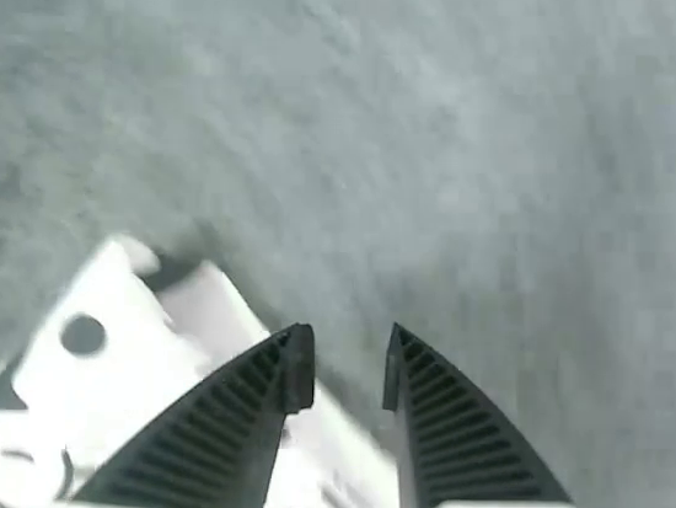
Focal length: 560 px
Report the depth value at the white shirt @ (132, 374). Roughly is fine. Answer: Looks like 6 inches.
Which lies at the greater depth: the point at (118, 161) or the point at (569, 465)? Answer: The point at (569, 465) lies farther out.
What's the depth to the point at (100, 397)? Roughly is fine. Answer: Depth: 6 inches.
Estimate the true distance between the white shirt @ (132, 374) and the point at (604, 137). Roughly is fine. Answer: I get 6 inches.
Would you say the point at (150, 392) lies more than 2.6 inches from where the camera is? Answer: yes
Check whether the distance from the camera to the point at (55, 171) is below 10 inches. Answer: yes
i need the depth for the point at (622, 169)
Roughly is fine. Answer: That's 7 inches.
